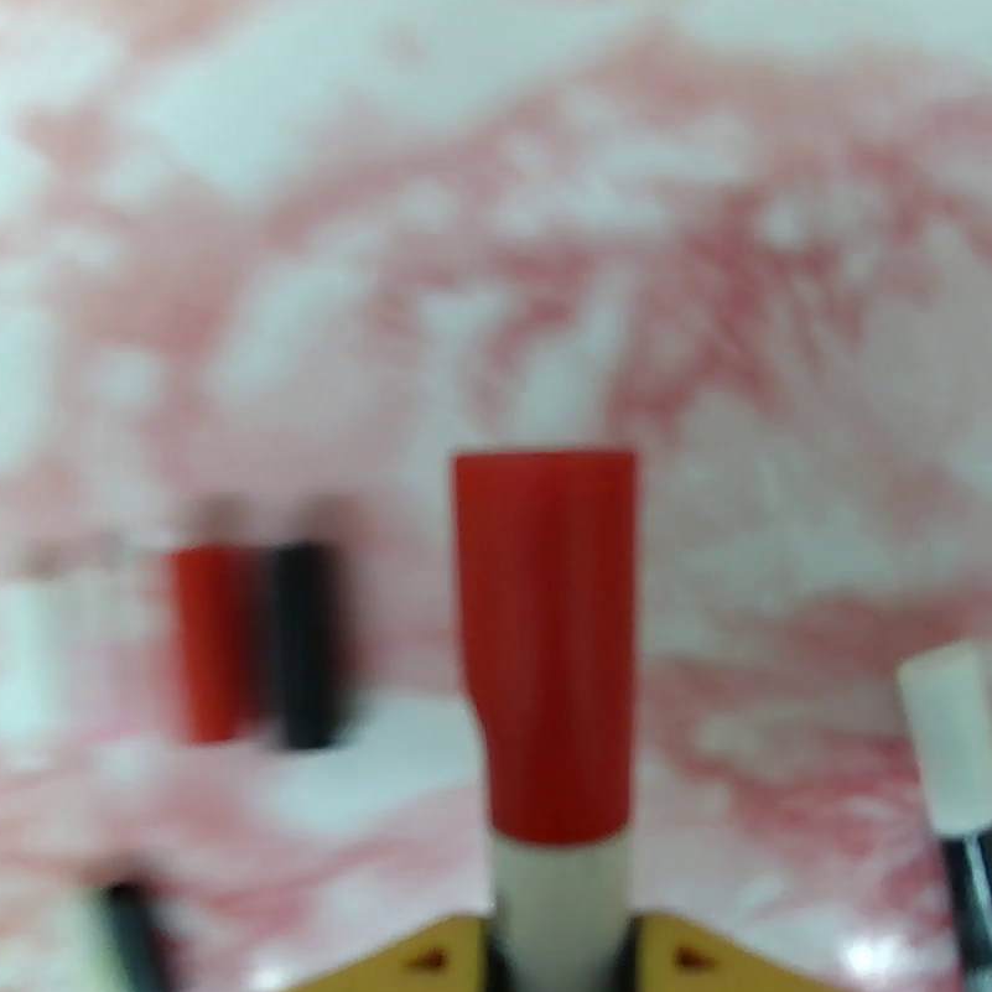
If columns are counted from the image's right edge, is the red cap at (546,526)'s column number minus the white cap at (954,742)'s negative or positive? positive
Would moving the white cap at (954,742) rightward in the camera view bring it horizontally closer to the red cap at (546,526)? no
